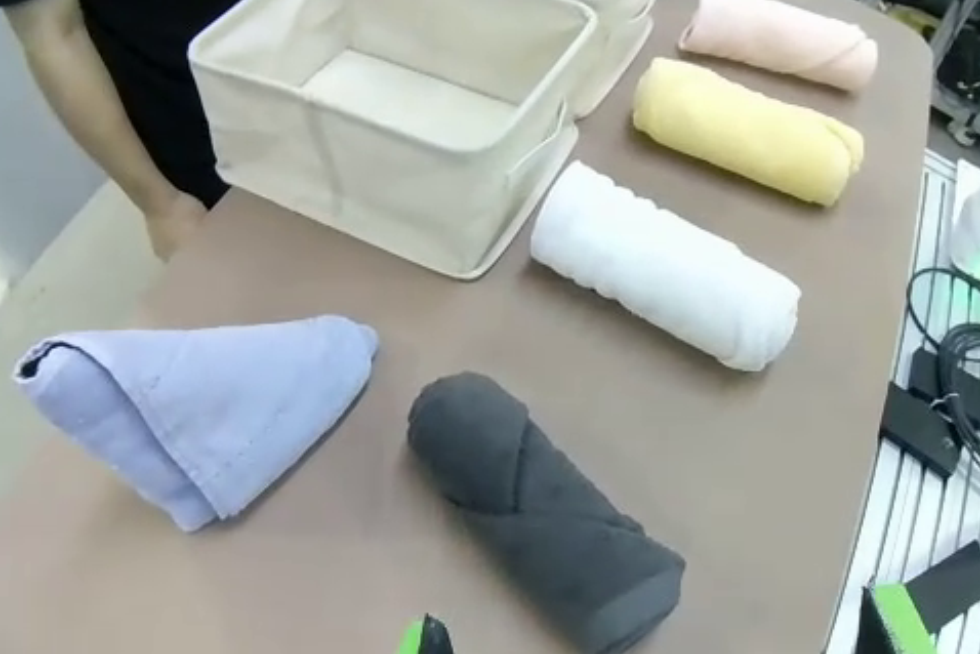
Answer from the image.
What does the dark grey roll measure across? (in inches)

2.9

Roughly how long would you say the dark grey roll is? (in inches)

8.2

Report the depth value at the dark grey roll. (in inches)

17.3

